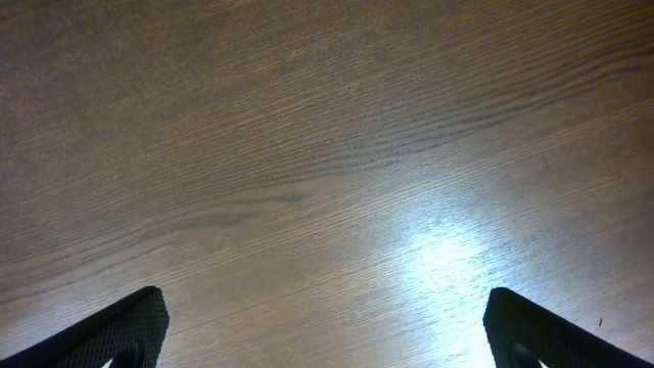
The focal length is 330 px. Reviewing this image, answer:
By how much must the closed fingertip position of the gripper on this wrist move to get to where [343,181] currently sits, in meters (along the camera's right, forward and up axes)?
(0.015, 0.154, 0.036)

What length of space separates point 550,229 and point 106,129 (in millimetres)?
352

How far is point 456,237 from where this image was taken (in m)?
0.272

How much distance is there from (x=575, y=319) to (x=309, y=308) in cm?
25.3

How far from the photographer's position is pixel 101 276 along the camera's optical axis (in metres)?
0.253

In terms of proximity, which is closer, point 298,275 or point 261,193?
point 261,193

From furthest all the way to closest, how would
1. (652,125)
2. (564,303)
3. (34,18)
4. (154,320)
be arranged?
(564,303) → (652,125) → (34,18) → (154,320)

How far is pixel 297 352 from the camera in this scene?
0.952ft

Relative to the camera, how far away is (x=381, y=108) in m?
0.236

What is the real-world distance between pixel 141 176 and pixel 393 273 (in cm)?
20.9

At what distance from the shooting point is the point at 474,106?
0.795 feet

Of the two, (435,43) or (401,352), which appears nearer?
(435,43)

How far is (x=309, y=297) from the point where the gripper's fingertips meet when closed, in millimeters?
191

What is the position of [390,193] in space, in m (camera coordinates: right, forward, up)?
(0.051, 0.256, -0.008)

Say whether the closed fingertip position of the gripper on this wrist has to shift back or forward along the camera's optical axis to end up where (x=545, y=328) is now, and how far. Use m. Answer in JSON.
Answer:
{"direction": "back", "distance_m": 0.024}

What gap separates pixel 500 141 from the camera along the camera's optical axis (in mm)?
252

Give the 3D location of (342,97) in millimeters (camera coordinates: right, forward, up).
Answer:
(13, 232, 59)

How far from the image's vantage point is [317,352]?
11.51 inches

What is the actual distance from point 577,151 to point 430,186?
0.399 feet

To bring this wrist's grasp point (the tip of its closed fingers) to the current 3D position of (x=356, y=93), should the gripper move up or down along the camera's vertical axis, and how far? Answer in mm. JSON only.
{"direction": "up", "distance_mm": 97}

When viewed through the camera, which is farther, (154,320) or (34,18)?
(34,18)

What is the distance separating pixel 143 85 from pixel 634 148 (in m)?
0.373

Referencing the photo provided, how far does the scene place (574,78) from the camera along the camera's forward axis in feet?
0.797

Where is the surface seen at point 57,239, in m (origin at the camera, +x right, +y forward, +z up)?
(-0.196, 0.242, -0.042)

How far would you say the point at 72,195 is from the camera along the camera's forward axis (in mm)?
234

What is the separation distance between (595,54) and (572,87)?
0.026m

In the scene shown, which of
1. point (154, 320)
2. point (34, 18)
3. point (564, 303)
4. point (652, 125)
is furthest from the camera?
point (564, 303)
